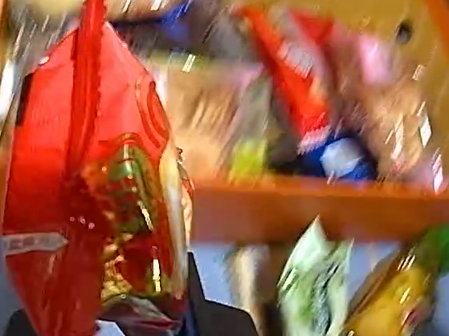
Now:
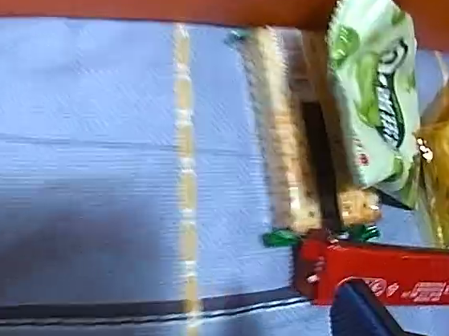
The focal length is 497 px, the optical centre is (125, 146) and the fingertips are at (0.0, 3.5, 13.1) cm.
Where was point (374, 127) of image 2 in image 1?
[309, 323]
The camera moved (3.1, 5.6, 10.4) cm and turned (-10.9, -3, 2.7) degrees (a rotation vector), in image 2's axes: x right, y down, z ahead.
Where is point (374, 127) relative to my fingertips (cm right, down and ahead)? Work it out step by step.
Same point in image 1: (309, 323)
Lens distortion: too large to triangulate
Depth ≈ 17.4 cm
Right of the camera ≈ 9.6 cm
Down from the camera ≈ -0.7 cm
From the fingertips = (right, down, depth) − fingertips = (9.6, -0.7, 17.4) − (0.0, 3.5, 13.1) = (9.6, -4.2, 4.3) cm
Between the fingers? no
